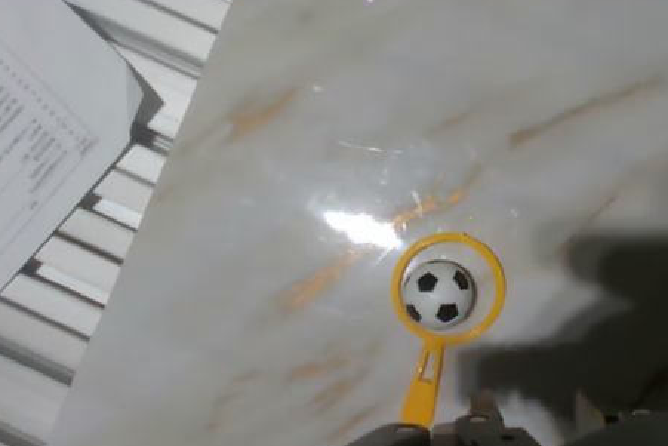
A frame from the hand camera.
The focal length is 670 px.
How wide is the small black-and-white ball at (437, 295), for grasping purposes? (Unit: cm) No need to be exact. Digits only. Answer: 4
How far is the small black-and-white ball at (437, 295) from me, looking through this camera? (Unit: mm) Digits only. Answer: 323
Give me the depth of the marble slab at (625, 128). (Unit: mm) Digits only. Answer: 351
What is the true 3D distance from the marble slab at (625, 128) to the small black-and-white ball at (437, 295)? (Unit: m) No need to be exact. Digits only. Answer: 0.13
